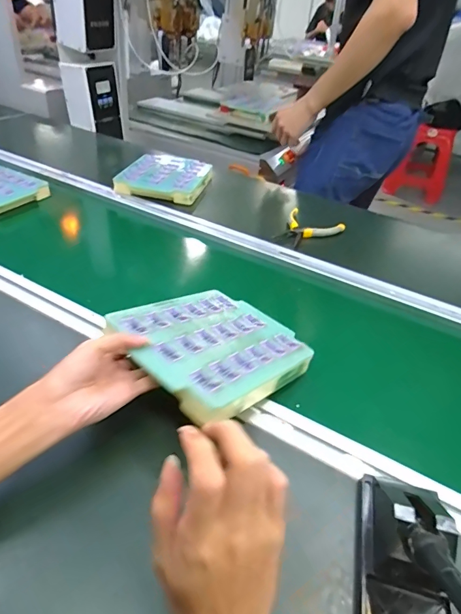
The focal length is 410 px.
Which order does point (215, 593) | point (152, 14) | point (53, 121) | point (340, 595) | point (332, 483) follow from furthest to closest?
1. point (53, 121)
2. point (152, 14)
3. point (332, 483)
4. point (340, 595)
5. point (215, 593)

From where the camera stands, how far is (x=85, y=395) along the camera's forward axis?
1.247ft

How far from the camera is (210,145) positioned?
1.33 meters

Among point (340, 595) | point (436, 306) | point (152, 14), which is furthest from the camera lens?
point (152, 14)

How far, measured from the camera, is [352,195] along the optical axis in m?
1.08

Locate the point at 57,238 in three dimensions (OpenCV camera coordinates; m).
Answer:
(-0.757, -0.302, 1.808)

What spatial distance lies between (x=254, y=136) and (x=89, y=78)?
1.688 feet

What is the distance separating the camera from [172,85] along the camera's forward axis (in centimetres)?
192.4

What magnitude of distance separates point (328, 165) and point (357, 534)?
2.838 feet

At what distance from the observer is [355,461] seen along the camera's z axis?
0.43 m

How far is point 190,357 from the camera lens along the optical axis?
44.4cm

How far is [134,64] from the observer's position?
5.711 ft

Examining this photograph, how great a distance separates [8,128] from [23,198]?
72.7 cm

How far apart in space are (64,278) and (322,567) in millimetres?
1752

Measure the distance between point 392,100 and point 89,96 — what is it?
0.85 meters

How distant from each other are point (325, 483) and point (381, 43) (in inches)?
33.51

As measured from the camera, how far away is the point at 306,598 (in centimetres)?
34.2

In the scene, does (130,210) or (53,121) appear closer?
(130,210)

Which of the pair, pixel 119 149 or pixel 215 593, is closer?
pixel 215 593

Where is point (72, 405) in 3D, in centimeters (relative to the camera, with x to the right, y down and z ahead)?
(-14.1, 8.8, 36.8)

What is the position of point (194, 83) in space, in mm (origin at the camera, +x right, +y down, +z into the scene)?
(-173, -1069, 1973)

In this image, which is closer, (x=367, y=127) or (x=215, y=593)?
(x=215, y=593)

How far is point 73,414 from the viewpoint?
1.202ft
